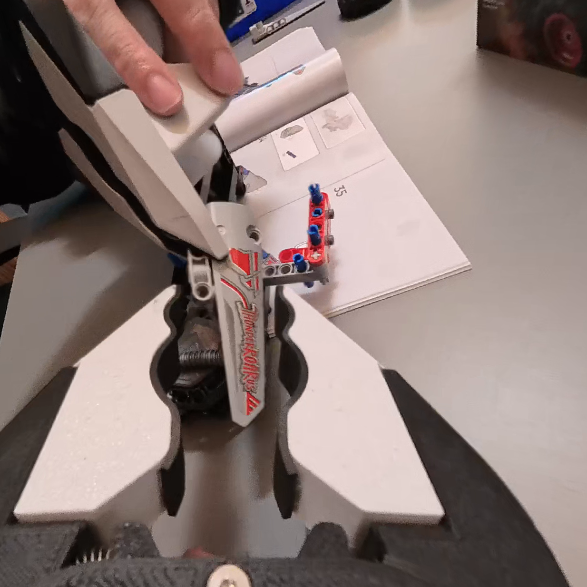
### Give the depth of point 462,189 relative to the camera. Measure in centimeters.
Around 22.3 centimeters

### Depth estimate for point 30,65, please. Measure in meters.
Around 0.141 meters

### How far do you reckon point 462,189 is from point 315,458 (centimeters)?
Around 19.1 centimeters

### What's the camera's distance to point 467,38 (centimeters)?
Around 31.1 centimeters

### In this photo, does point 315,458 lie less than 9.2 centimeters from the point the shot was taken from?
Yes

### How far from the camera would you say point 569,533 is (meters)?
Around 0.123 meters

